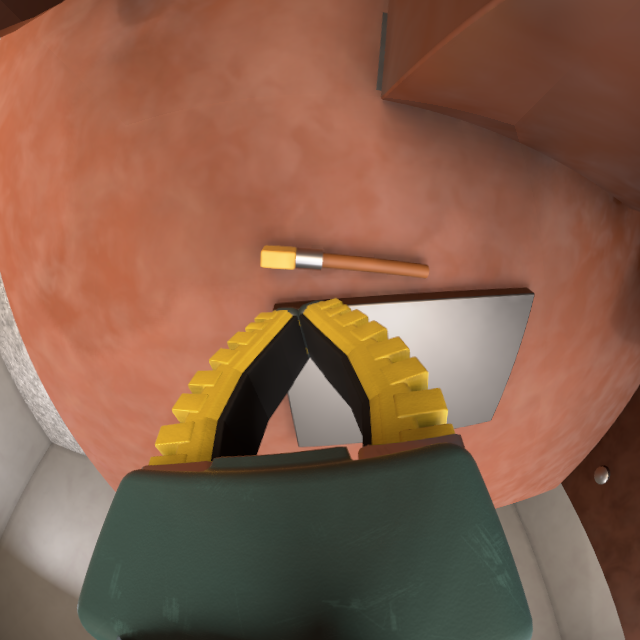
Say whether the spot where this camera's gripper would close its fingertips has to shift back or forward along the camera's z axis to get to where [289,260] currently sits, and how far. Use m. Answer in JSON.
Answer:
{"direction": "forward", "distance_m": 0.040}

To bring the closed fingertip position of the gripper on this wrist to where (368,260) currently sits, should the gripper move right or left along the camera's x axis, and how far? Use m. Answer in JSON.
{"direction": "right", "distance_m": 0.040}

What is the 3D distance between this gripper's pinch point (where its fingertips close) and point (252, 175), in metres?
0.110

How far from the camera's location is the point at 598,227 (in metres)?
0.178

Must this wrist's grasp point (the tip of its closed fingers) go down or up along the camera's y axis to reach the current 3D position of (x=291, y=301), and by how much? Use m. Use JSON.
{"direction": "up", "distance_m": 0.020}

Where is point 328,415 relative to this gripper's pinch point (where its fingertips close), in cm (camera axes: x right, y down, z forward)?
(1.5, 8.1, 11.4)

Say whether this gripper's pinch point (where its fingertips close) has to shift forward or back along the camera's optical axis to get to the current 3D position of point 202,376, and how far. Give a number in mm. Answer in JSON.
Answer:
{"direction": "back", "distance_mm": 44}

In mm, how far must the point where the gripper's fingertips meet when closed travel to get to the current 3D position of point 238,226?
95

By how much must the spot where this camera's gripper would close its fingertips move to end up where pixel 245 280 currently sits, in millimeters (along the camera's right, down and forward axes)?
(-47, -35, 63)

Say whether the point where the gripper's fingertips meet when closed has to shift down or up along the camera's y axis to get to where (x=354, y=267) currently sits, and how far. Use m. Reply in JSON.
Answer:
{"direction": "up", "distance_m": 0.041}

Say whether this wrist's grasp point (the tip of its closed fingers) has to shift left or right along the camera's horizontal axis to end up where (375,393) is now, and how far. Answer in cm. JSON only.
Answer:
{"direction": "right", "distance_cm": 2.3}

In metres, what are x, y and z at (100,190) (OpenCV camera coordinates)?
(-0.169, -0.100, 0.160)

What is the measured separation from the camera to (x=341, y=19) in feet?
0.370

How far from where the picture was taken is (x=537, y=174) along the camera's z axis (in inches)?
6.36

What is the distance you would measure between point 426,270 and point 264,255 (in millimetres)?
110

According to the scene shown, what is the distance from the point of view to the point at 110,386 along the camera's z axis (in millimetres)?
255

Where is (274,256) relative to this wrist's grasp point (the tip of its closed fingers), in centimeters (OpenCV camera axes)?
(-2.1, -4.6, 3.8)

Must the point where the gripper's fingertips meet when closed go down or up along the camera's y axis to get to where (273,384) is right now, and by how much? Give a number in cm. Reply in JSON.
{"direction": "down", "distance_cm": 2.0}
